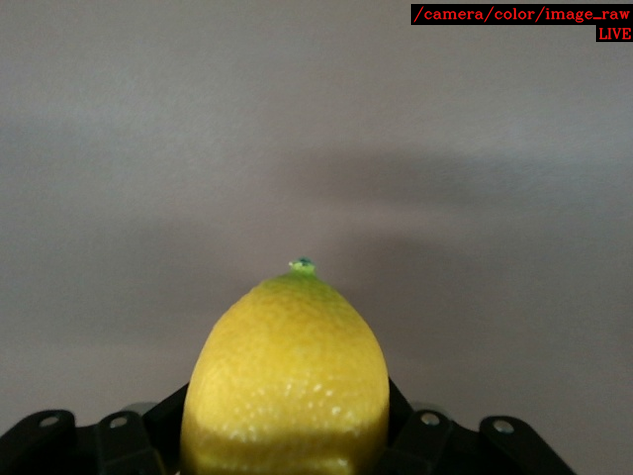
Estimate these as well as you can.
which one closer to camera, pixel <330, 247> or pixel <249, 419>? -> pixel <249, 419>
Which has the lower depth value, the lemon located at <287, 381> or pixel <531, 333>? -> lemon located at <287, 381>
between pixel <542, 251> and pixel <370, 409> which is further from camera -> pixel <542, 251>
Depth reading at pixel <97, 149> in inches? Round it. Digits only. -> 9
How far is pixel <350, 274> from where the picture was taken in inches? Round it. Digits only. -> 10
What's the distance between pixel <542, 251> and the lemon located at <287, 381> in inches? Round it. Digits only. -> 9
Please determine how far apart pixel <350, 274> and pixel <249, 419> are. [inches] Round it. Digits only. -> 7
